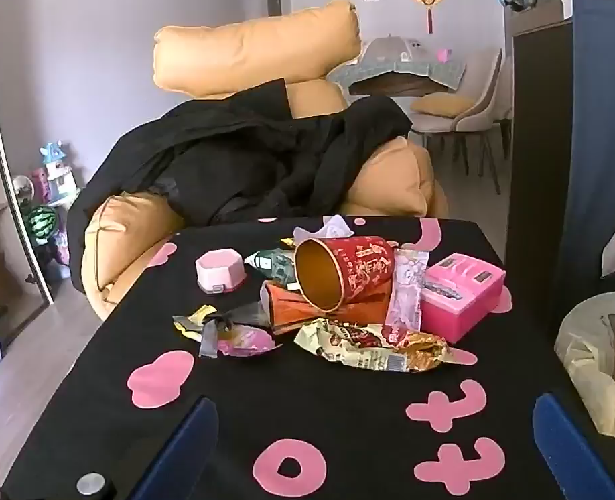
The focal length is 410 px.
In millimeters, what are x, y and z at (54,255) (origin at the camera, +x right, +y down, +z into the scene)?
(-1351, -6, 1889)

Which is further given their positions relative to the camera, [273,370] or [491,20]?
[491,20]

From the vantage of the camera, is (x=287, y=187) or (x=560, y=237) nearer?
(x=560, y=237)

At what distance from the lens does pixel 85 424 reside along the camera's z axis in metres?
0.333

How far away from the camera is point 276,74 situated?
45.16 inches

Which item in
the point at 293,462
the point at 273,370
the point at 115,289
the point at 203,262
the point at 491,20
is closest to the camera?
the point at 293,462

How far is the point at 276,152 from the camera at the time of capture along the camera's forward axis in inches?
35.46

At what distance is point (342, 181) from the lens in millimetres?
788

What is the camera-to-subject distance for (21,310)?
1687 millimetres

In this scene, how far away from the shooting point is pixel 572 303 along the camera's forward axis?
24.26 inches

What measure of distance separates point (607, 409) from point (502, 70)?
7.630 feet

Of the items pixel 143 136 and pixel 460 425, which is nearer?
pixel 460 425

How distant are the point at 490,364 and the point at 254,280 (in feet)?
1.053

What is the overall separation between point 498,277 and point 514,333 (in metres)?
0.067

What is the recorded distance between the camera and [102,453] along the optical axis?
30.1cm

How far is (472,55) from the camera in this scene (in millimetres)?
2231

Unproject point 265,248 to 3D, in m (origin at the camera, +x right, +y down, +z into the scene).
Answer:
(-0.064, -0.003, 0.628)

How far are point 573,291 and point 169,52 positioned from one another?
48.39 inches

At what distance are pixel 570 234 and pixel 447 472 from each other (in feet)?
1.602

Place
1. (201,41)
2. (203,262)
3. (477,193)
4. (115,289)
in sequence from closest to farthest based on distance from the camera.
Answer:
(203,262), (115,289), (201,41), (477,193)

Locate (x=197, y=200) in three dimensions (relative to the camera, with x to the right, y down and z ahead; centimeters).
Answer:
(-21.8, -9.9, 79.5)

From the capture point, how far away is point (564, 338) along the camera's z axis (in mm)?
359

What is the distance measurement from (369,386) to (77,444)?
0.287 m
